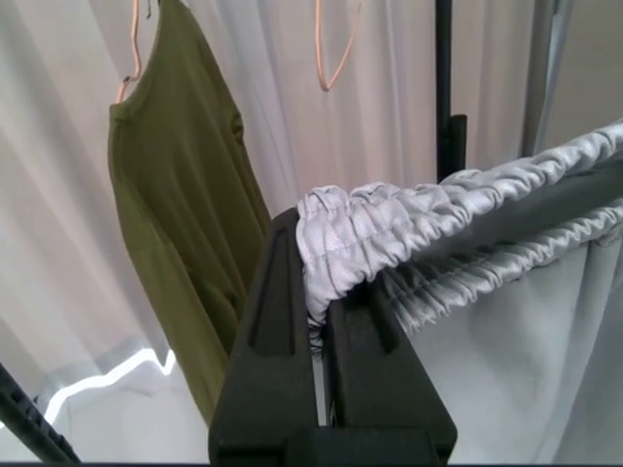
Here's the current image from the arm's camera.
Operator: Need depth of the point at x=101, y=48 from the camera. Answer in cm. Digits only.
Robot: 93.0
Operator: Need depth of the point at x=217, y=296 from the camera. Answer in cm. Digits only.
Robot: 47.5
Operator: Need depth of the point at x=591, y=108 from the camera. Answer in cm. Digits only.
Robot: 145.5
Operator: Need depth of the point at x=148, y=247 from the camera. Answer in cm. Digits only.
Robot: 37.3
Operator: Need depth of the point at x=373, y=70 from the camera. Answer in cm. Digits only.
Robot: 136.3
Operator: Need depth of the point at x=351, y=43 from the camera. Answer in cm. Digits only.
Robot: 128.3
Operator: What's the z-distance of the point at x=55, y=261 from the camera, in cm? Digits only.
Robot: 106.5
